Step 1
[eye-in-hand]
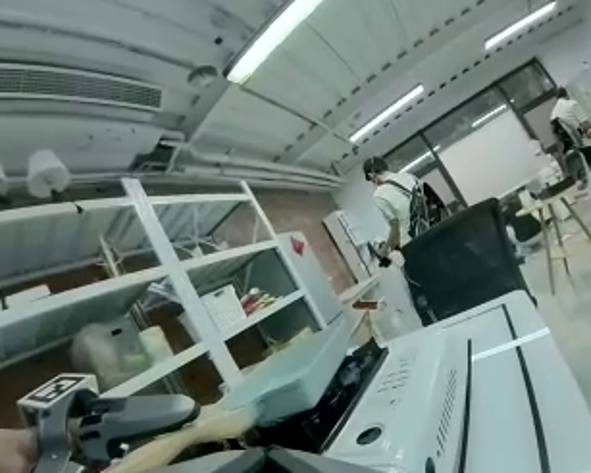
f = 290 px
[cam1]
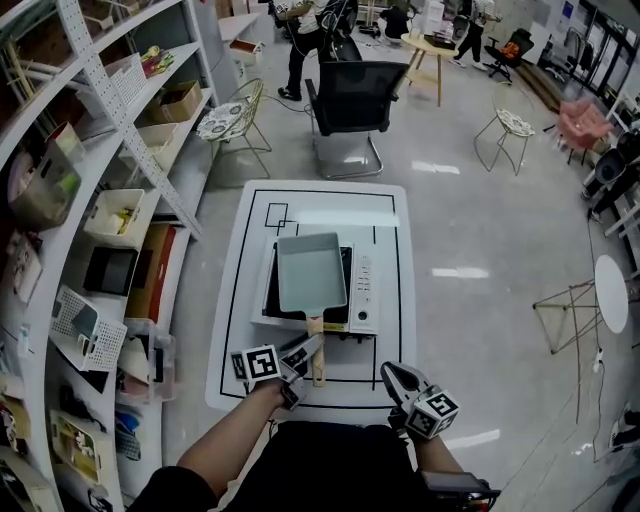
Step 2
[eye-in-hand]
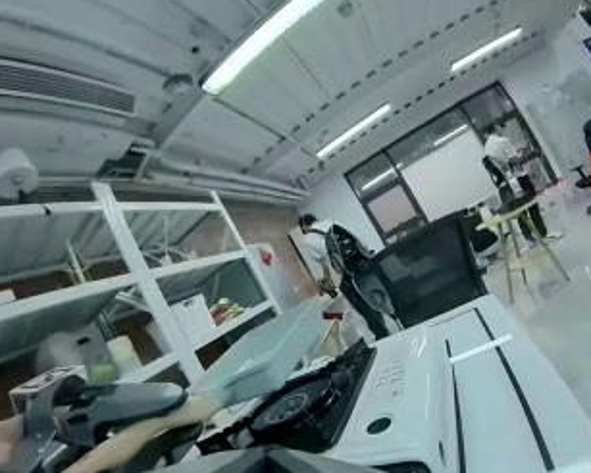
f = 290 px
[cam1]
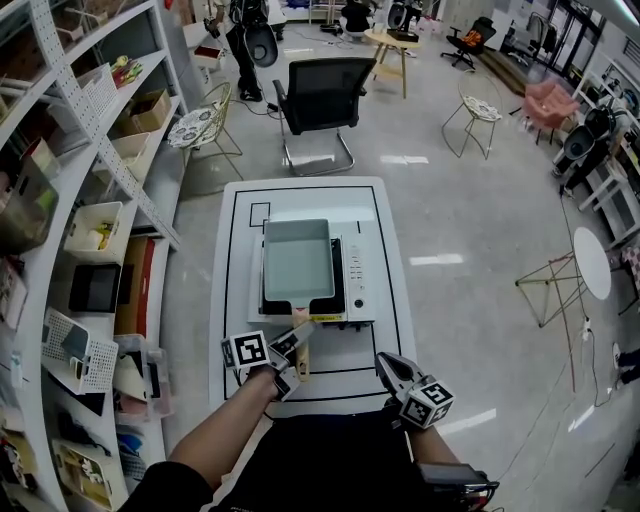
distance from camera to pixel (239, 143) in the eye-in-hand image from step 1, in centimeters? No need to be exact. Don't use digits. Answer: Three hundred forty-two centimetres.
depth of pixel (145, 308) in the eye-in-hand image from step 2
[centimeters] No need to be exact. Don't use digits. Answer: One hundred twenty-six centimetres.
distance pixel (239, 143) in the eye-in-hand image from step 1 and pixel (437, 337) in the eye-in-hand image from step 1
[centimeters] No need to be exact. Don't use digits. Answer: Three hundred forty-one centimetres.
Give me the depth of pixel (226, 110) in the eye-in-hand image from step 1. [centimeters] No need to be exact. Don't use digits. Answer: Two hundred seventy-eight centimetres.
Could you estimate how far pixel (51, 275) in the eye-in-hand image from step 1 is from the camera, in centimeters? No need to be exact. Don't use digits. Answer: One hundred thirty-six centimetres.
